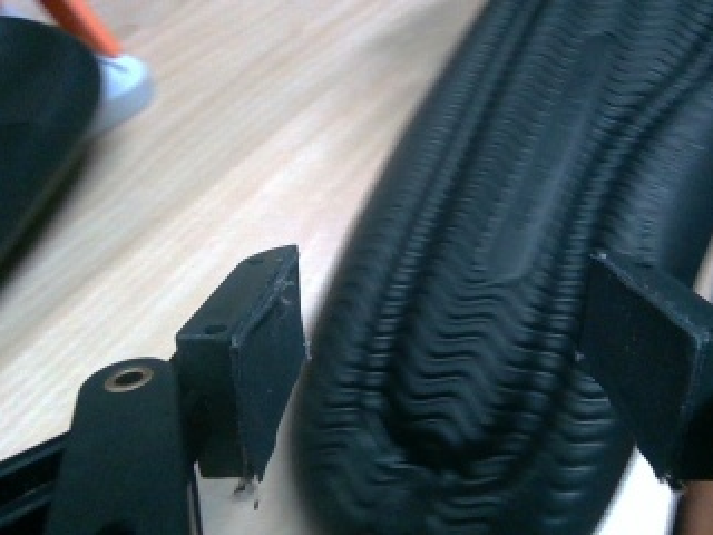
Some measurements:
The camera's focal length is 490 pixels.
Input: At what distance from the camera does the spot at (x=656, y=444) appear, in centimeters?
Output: 7.3
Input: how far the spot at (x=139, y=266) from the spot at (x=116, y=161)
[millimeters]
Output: 69
